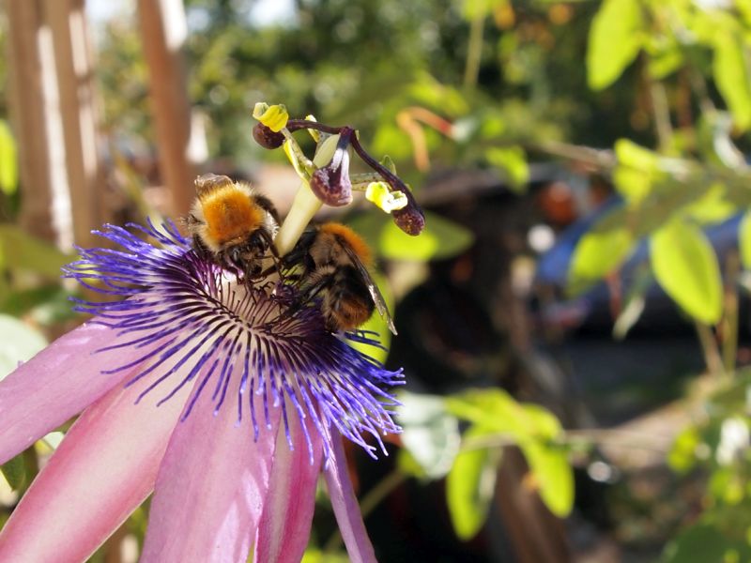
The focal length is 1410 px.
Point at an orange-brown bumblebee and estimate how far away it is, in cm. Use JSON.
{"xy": [336, 276], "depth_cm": 14.5}
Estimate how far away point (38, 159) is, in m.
0.186
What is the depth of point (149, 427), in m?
0.133
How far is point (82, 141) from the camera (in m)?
0.183
